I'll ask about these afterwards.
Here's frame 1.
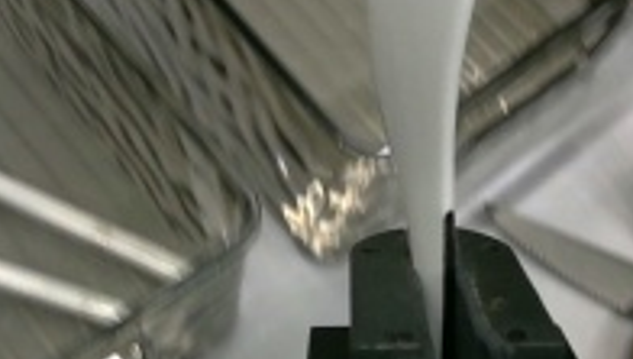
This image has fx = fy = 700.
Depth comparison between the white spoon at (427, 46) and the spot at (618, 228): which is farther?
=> spot at (618, 228)
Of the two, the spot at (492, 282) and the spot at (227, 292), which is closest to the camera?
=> spot at (492, 282)
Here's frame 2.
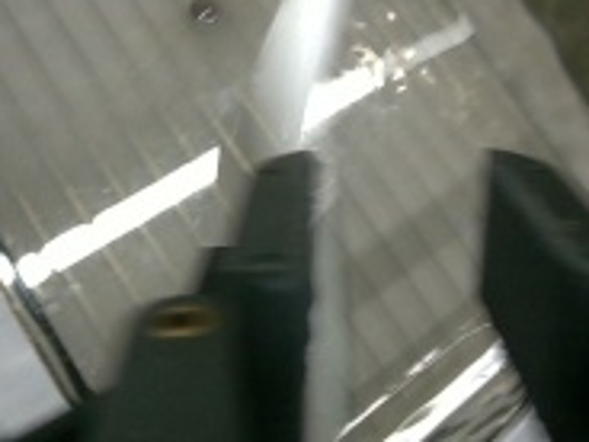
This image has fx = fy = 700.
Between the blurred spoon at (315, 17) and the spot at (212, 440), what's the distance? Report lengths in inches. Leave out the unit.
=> 6.6
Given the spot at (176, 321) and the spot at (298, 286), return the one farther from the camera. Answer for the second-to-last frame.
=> spot at (298, 286)
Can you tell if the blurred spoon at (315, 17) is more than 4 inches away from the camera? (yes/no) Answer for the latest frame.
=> Yes.
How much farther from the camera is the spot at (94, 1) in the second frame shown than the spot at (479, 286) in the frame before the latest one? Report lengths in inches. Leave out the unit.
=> 4.2
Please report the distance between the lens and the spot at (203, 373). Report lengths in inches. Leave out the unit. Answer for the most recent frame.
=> 2.5
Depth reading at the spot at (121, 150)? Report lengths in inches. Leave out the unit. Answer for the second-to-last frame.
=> 9.3
